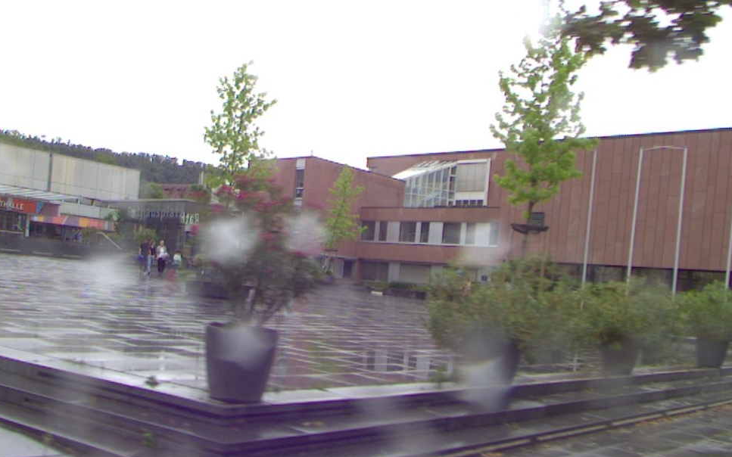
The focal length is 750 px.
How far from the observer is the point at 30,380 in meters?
6.36

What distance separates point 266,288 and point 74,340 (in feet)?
12.7

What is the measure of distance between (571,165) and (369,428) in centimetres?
1070

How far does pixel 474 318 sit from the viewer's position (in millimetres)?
9022

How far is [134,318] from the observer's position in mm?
12294

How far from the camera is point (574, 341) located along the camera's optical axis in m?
8.95

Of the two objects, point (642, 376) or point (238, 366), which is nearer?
point (238, 366)

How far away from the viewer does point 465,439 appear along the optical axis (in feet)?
23.3

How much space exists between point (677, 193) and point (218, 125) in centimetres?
2669

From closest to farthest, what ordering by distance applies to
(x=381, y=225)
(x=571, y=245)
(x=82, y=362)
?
(x=82, y=362) → (x=571, y=245) → (x=381, y=225)

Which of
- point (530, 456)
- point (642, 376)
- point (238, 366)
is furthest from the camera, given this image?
point (642, 376)

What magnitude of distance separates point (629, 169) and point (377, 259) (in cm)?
2506

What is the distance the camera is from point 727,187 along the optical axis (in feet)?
127

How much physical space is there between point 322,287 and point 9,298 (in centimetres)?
1038

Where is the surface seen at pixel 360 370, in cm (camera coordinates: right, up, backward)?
(-7, -159, -863)

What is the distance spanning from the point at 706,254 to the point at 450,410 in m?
34.7

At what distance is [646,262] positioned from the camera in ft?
133

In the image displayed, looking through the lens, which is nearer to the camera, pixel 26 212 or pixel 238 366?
pixel 238 366

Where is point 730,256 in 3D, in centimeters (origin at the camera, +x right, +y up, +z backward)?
(1725, -139, -3812)

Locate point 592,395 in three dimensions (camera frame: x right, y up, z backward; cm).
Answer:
(304, -220, -1045)

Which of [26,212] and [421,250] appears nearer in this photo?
[421,250]

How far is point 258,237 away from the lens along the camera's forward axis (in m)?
5.64

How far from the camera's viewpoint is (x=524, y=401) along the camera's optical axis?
29.4 ft
